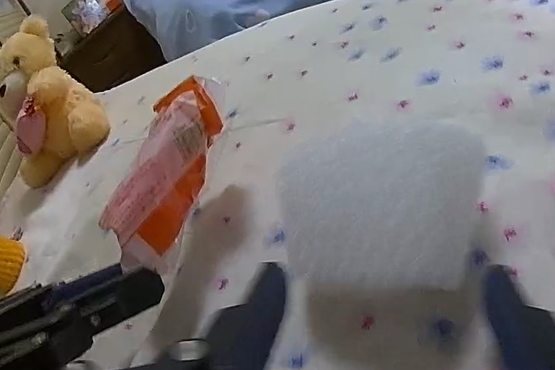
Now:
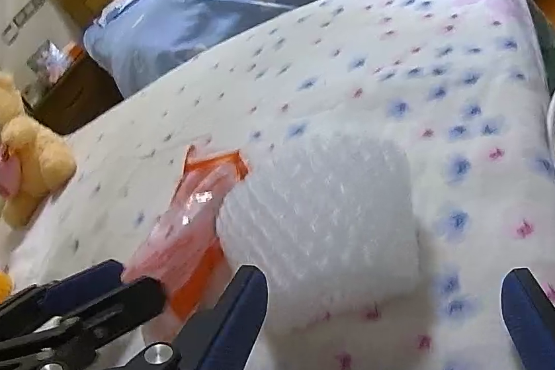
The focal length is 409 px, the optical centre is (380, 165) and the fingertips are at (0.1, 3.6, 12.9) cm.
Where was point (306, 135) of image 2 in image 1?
[434, 143]
